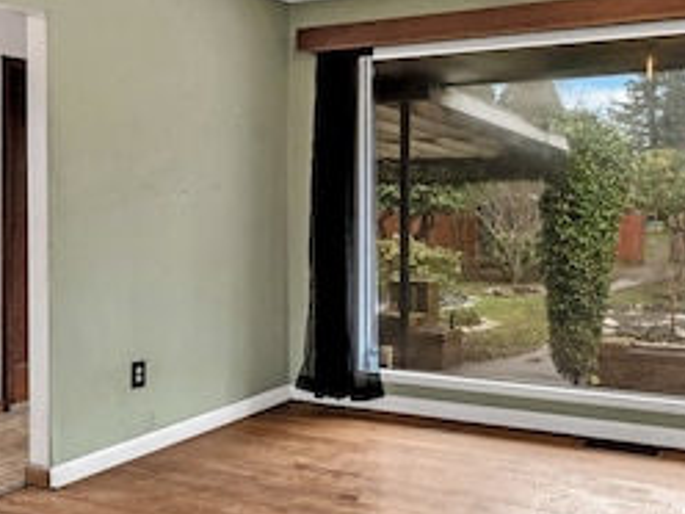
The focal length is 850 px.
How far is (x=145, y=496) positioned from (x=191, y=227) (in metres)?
1.38

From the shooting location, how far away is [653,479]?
3.65 m

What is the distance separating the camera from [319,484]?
3.76m

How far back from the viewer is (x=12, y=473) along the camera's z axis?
4.08 m

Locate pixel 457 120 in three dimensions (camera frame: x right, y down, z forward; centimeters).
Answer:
(66, -79, 474)

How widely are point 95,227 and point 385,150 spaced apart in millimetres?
1769

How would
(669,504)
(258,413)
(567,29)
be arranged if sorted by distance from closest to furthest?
1. (669,504)
2. (567,29)
3. (258,413)

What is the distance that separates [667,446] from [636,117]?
1628mm

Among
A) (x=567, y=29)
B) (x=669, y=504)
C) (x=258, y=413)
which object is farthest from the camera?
(x=258, y=413)

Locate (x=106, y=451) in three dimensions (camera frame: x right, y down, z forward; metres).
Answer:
(-1.05, 0.86, 4.04)

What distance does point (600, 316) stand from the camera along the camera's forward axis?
14.3ft

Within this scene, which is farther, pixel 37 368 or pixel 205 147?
pixel 205 147

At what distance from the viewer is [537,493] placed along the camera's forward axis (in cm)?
356

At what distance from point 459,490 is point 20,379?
9.83 ft

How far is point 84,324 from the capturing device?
12.9 ft

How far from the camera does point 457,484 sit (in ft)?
12.1

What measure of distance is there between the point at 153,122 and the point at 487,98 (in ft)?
5.87

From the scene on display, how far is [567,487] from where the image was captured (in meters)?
3.61

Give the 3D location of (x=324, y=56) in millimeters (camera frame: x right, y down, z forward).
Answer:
(-92, -1173, 4870)

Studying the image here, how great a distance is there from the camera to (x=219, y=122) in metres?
4.61

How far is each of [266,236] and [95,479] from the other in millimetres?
1669

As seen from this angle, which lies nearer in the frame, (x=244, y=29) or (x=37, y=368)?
(x=37, y=368)

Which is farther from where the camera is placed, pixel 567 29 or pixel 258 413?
pixel 258 413
